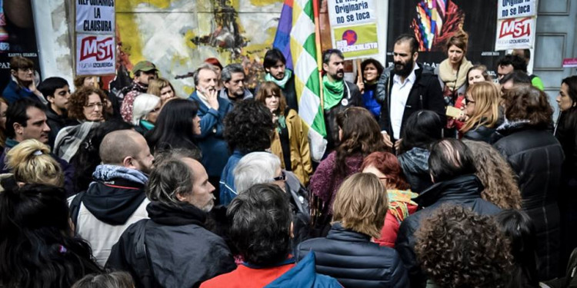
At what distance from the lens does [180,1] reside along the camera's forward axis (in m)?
10.4

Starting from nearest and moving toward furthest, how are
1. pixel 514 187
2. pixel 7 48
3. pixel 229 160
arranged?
pixel 514 187, pixel 229 160, pixel 7 48

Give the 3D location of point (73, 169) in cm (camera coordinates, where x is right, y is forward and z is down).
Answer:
(-169, 463, 20)

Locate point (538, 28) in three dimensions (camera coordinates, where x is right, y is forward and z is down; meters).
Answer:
(4.86, 11.46, -2.24)

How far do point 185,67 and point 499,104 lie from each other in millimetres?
6510

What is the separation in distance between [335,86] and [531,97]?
3195 millimetres

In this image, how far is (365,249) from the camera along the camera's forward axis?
2887 mm

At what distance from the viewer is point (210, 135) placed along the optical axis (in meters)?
5.79

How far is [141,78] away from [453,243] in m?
6.28

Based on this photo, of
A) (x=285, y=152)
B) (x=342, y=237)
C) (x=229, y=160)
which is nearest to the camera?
(x=342, y=237)

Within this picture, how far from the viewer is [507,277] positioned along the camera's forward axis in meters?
2.56

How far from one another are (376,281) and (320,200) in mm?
1988

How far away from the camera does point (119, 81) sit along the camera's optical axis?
1012cm

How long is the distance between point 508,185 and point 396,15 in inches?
306

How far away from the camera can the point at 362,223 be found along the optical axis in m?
2.97

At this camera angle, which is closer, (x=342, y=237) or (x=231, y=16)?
(x=342, y=237)

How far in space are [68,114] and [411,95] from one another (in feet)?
12.0

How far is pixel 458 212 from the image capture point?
259 centimetres

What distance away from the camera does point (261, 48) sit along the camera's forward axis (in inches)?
421

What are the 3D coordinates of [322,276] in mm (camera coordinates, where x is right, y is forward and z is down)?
(142, 2443, 548)

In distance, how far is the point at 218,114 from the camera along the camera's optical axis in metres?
5.92

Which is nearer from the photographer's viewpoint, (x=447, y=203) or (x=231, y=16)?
(x=447, y=203)

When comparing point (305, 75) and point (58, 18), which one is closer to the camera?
point (305, 75)
